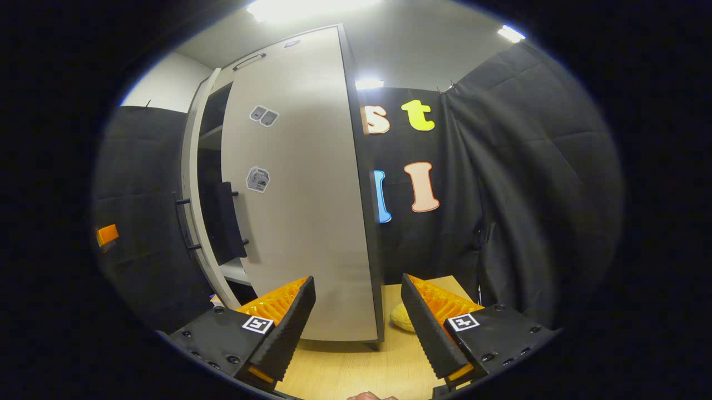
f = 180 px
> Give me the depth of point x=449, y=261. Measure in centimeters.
Approximately 89.7 cm
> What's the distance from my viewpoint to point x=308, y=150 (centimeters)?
Approximately 24.2 cm
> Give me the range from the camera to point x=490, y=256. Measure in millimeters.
Approximately 699 mm
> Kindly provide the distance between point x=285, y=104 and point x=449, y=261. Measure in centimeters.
Approximately 110.1 cm
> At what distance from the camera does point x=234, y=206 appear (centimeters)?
Approximately 25.1 cm
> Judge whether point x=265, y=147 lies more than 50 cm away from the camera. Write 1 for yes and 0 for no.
0
